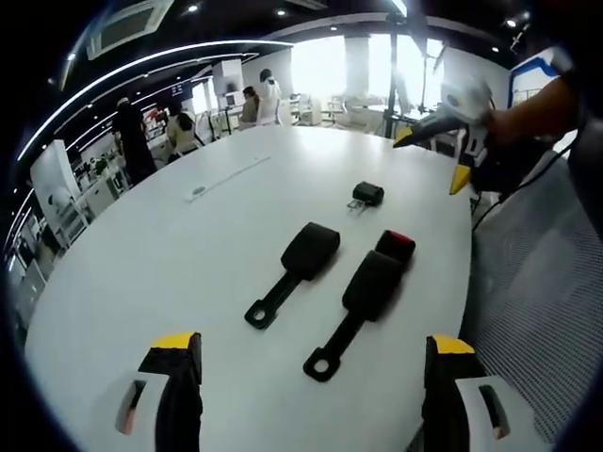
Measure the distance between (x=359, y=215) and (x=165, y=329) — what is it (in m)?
0.336

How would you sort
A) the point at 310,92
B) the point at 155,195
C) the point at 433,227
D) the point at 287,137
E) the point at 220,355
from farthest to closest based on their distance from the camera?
1. the point at 310,92
2. the point at 287,137
3. the point at 155,195
4. the point at 433,227
5. the point at 220,355

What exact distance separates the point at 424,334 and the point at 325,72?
4.742 metres

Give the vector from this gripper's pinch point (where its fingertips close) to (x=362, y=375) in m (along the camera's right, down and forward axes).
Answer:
(0.045, 0.069, 0.035)

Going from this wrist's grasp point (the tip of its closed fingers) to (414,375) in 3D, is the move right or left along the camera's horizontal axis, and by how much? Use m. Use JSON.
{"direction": "right", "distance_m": 0.098}

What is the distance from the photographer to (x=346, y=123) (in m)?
3.793

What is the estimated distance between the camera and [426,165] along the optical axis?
0.524m

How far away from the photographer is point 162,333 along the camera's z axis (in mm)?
169

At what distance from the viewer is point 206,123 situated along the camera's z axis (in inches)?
75.01

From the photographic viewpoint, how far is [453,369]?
56 millimetres

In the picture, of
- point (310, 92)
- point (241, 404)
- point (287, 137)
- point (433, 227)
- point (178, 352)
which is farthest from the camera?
point (310, 92)

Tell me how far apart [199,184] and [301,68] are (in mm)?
4649

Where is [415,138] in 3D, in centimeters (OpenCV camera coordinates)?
(16.6, -16.0, 25.7)

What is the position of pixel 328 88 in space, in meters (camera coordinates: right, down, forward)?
(0.385, -3.285, 3.400)

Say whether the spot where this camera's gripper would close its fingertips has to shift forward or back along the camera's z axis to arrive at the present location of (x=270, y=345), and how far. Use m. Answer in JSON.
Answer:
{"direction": "forward", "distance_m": 0.061}

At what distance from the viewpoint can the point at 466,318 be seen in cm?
17.9

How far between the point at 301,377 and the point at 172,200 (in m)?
0.480

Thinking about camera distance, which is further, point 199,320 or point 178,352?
point 199,320

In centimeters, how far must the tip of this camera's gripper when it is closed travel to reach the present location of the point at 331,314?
9.2

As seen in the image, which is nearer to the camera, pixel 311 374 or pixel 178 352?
pixel 178 352

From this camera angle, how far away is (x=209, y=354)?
0.534 feet

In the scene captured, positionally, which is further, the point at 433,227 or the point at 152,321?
the point at 433,227

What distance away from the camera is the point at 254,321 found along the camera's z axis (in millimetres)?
194

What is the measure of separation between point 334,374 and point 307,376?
0.080 feet

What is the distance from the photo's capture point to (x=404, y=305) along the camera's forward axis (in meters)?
0.204

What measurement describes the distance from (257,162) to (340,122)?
413.6 cm

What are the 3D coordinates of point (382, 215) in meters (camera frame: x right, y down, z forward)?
(0.124, -0.042, 0.330)
